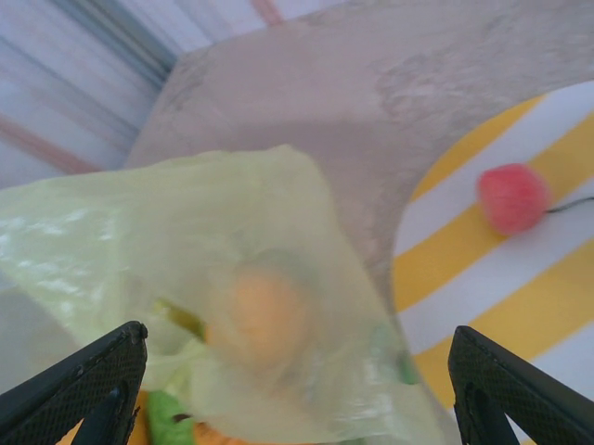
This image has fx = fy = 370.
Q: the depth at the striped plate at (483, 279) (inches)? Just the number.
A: 9.3
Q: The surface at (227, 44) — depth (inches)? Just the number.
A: 23.4
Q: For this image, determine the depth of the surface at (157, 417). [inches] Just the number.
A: 9.9
